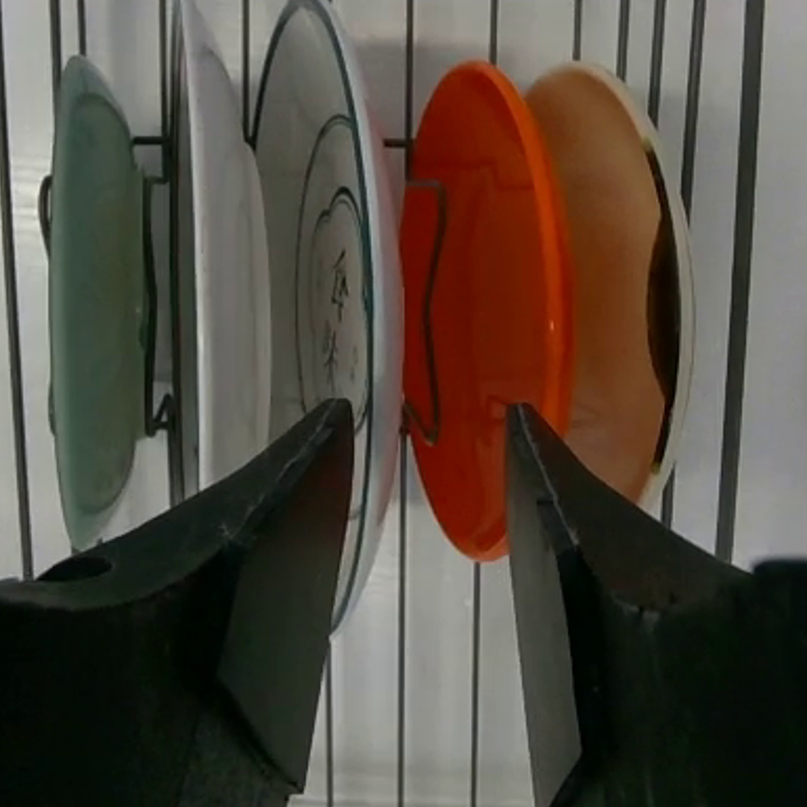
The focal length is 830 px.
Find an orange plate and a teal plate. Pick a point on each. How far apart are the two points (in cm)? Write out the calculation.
Orange plate: pixel (510, 235), depth: about 21.2 cm
Teal plate: pixel (95, 242), depth: about 20.6 cm
Difference across the image: about 10.5 cm
Depth difference = 21.2 - 20.6 = 0.6 cm
Total distance = sqrt(difference across the image^2 + depth difference^2) = sqrt(10.5^2 + 0.6^2) = 10.5 cm
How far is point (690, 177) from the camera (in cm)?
31.6
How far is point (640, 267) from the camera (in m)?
0.190
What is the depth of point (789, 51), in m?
0.312
